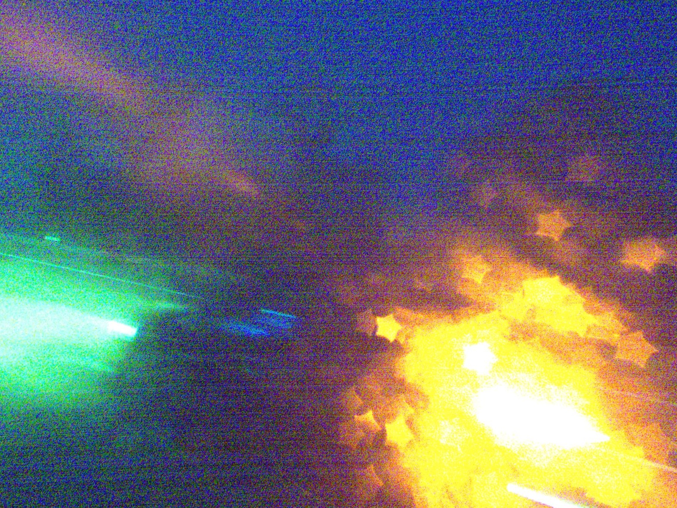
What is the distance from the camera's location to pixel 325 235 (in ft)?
114

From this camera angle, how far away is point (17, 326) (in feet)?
20.4

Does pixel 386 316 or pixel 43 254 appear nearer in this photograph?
pixel 386 316

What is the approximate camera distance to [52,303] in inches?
331

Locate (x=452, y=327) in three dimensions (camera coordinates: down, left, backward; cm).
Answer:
(37, -59, -219)

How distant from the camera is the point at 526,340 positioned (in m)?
2.10

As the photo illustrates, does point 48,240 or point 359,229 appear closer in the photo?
point 48,240

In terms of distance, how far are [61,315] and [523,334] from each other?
26.4ft

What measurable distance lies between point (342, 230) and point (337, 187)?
428cm

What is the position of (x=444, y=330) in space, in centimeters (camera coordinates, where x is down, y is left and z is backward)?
(37, -54, -213)

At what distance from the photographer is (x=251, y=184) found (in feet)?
124

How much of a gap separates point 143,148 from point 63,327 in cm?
5165

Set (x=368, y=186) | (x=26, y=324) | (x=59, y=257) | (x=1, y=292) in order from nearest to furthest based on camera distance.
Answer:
(x=26, y=324), (x=1, y=292), (x=59, y=257), (x=368, y=186)

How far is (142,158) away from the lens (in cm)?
5219

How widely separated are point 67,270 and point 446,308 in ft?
61.3

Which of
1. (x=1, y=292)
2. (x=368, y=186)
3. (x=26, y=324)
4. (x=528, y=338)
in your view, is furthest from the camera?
(x=368, y=186)

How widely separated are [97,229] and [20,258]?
27786 millimetres

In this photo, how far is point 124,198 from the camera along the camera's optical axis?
51.3m

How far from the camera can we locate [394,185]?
3267 cm

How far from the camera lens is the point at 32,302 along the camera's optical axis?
26.9 feet

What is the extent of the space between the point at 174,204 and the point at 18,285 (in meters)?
35.0

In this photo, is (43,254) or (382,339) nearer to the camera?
(382,339)

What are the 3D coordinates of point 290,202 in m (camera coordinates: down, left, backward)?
(-4.14, 4.08, -35.18)
